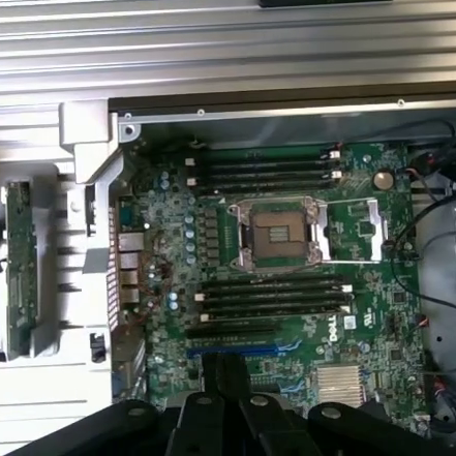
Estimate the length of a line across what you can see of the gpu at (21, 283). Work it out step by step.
Actual size ≈ 16.6 cm
Edge pixels: (20, 181), (23, 355)
Size in the image = sqrt((23 - 20)^2 + (355 - 181)^2) = 174 px
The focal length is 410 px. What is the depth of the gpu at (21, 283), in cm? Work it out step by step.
Depth = focal length * actual size / size in the image = 410 * 16.6 / 174 = 39.1 cm
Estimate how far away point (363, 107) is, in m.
0.278
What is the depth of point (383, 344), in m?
0.414
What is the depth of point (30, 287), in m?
0.401
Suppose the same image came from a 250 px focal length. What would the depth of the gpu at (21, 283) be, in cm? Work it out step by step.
Depth = focal length * actual size / size in the image = 250 * 16.6 / 174 = 23.9 cm
